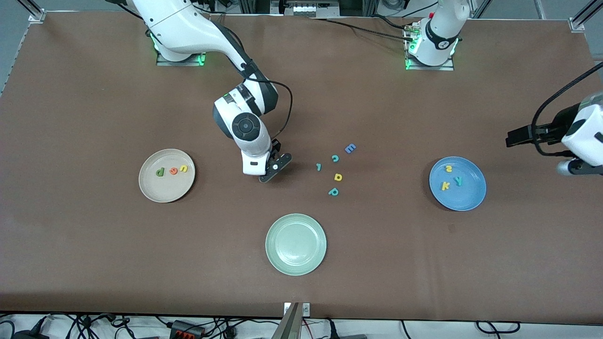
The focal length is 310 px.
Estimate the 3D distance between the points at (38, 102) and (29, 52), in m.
0.26
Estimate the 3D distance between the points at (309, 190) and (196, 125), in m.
0.50
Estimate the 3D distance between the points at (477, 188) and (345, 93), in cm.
59.6
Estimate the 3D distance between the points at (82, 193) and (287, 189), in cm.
72.5
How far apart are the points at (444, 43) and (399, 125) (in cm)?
34.6
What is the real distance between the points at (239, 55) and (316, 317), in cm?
79.4
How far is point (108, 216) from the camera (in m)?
1.06
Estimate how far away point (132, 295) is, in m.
0.98
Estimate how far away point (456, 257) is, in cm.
101.7
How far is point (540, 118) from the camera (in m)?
1.19
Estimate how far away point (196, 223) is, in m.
1.05
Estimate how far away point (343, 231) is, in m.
1.04
